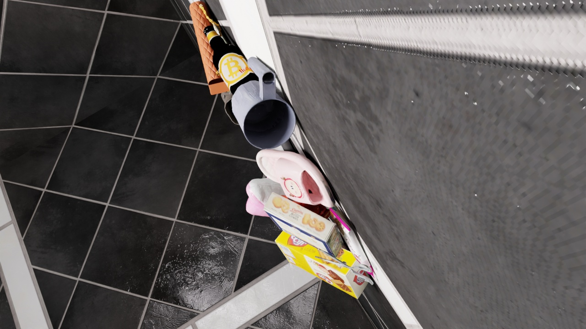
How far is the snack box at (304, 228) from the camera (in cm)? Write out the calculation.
Edge pixels: (264, 205), (343, 245)
Actual span ≈ 17.9 cm
Span in the image = √((343 − 264)² + (245 − 205)²) = 89 px
Focal length ≈ 420 px
Distance from the camera = focal length × actual span ÷ span in the image = 420 × 17.9 ÷ 89 = 84.5 cm
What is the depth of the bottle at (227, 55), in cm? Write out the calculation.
Edge pixels: (208, 25), (242, 84)
Actual span ≈ 13.5 cm
Span in the image = √((242 − 208)² + (84 − 25)²) = 68 px
Distance from the camera = focal length × actual span ÷ span in the image = 420 × 13.5 ÷ 68 = 83.4 cm
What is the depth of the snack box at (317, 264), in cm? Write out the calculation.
Edge pixels: (279, 234), (372, 284)
Actual span ≈ 26.1 cm
Span in the image = √((372 − 279)² + (284 − 234)²) = 106 px
Distance from the camera = focal length × actual span ÷ span in the image = 420 × 26.1 ÷ 106 = 103.4 cm
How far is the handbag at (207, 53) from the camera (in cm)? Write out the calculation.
Edge pixels: (199, 1), (222, 93)
Actual span ≈ 20.9 cm
Span in the image = √((222 − 199)² + (93 − 1)²) = 95 px
Distance from the camera = focal length × actual span ÷ span in the image = 420 × 20.9 ÷ 95 = 92.4 cm
